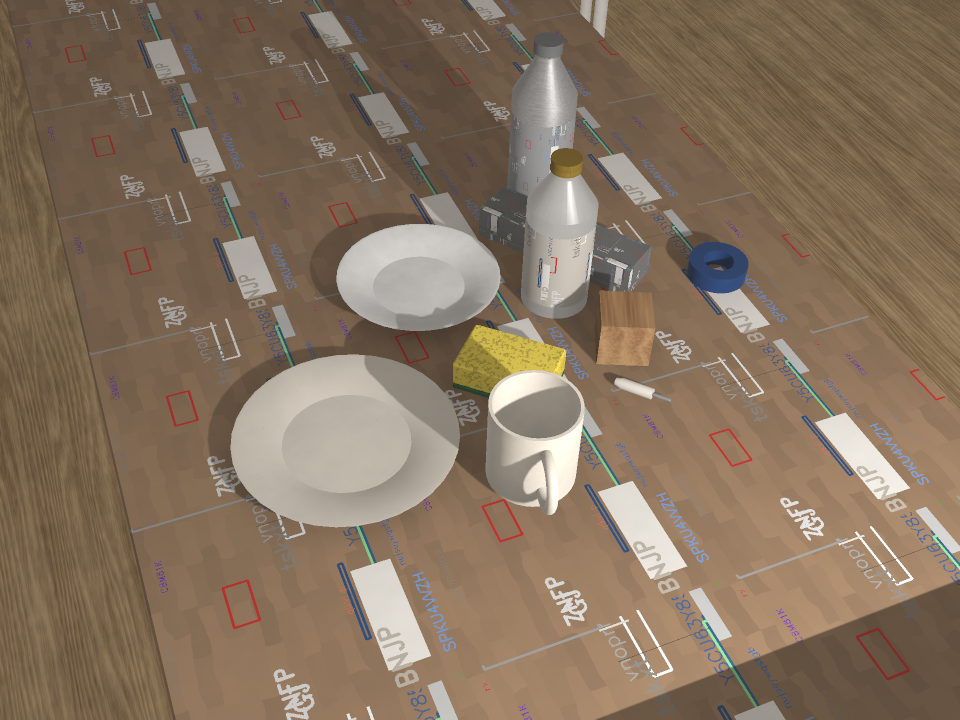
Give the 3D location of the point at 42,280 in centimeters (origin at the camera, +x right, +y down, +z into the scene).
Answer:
(-87.0, -15.8, 222.7)

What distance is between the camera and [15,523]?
180.9 centimetres

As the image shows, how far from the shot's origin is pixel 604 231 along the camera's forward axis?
117.9 cm

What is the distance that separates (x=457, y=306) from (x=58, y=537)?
0.984 meters

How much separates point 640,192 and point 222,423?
55.8cm

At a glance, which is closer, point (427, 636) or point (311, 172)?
point (427, 636)

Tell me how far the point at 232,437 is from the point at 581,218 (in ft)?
1.245

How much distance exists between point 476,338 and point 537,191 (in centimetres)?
15.1

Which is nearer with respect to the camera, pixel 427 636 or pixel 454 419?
pixel 427 636

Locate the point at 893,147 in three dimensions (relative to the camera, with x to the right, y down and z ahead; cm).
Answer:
(97.1, -49.9, 262.9)

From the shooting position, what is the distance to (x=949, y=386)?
6.817ft

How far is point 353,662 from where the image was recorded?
0.857 metres

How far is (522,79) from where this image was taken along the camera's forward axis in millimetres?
1160

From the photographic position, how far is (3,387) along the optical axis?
2019mm

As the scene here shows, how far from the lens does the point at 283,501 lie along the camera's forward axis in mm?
949

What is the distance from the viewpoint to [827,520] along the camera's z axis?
3.163ft

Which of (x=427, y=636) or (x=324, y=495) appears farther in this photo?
(x=324, y=495)

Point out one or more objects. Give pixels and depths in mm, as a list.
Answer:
- mug [533,458]: 921 mm
- bottle [559,239]: 1064 mm
